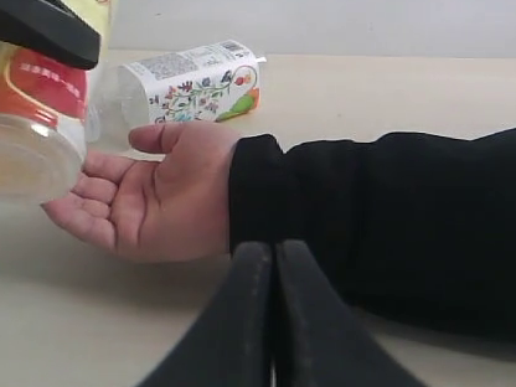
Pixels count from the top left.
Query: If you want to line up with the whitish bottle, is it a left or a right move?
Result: Left
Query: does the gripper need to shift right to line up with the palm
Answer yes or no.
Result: No
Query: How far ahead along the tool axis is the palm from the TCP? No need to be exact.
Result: 207 millimeters
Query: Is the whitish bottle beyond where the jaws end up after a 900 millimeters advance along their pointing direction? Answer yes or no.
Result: No
